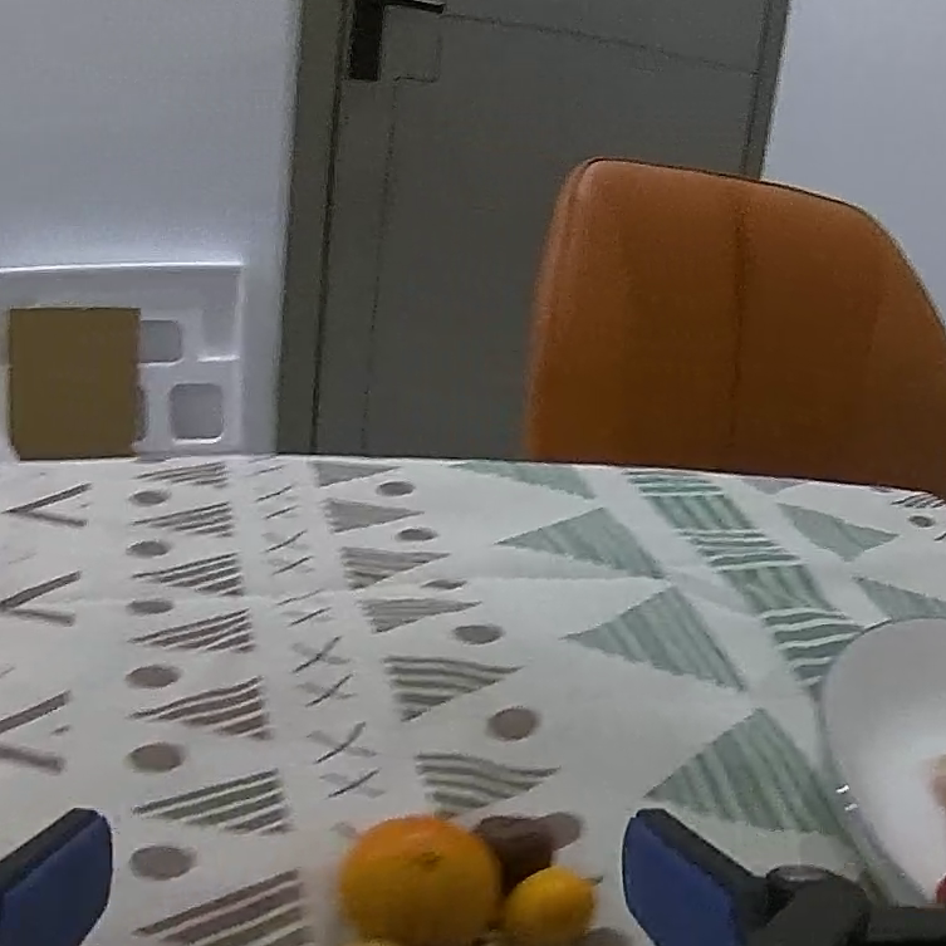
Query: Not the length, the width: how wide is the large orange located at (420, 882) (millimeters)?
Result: Best guess: 44 millimeters.
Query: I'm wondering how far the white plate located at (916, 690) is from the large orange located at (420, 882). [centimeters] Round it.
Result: Approximately 24 centimeters.
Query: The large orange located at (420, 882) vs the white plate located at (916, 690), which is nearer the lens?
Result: The large orange sits closer.
